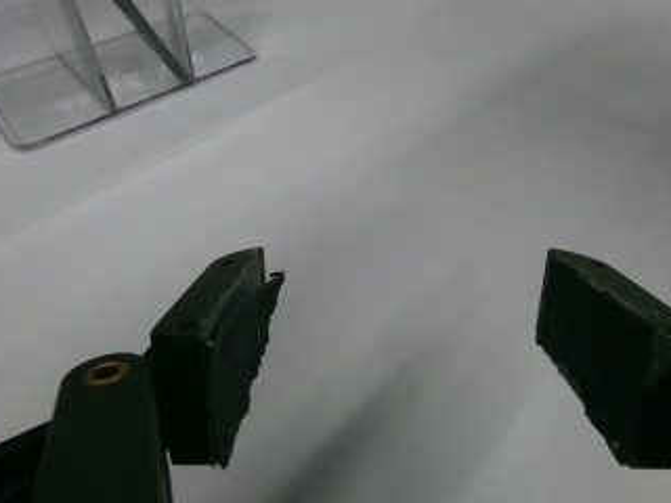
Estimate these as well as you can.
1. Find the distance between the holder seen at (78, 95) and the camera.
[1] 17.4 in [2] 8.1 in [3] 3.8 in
[2]
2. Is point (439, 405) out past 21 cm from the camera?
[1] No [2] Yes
[1]
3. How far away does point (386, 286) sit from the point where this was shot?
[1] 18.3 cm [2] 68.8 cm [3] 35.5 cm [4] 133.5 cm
[1]
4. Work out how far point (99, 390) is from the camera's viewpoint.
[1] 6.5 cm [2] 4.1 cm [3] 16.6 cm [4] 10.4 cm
[1]
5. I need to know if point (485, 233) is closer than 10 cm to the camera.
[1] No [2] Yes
[1]
